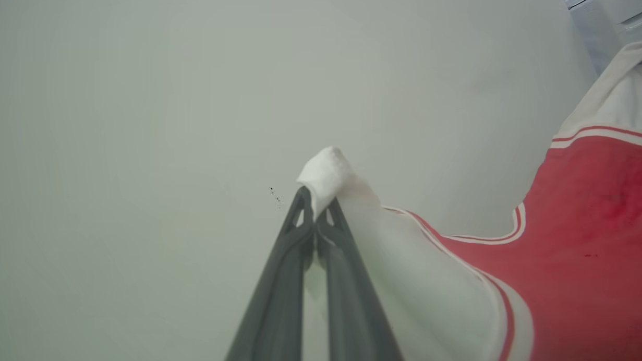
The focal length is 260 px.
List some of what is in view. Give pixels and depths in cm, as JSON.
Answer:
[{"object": "plain pale wall", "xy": [148, 125], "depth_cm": 51.6}]

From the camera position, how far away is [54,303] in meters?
0.474

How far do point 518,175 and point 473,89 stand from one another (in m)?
0.261

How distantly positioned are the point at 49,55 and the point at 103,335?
21.86 inches

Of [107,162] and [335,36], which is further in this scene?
[335,36]

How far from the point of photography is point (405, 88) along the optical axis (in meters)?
0.630

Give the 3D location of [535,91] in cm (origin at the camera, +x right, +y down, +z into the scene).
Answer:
(60.7, -25.3, 68.7)

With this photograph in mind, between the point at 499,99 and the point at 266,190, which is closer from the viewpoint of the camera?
the point at 266,190

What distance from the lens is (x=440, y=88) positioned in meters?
0.647

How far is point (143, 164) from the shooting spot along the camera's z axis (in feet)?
1.693

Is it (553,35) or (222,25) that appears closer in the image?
(222,25)

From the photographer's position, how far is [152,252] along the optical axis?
0.512m

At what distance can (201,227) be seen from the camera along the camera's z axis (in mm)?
531

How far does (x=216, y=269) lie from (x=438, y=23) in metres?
0.803

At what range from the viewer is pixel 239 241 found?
1.779ft

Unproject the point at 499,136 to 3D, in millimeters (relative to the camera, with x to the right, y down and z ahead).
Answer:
(478, -118, 666)

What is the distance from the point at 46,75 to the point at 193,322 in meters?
0.560

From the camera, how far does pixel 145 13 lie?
0.499 metres
